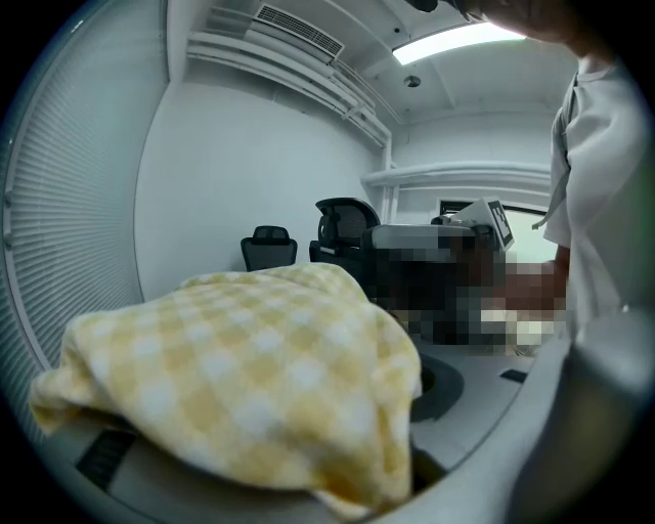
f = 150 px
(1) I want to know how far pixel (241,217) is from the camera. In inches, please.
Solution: 54.0 in
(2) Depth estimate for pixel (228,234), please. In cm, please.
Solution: 133.0 cm
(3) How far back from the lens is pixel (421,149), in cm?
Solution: 180.8 cm
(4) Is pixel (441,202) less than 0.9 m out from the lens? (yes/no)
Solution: no
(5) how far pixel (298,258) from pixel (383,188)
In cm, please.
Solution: 180.6 cm
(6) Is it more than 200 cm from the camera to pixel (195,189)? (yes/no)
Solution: no
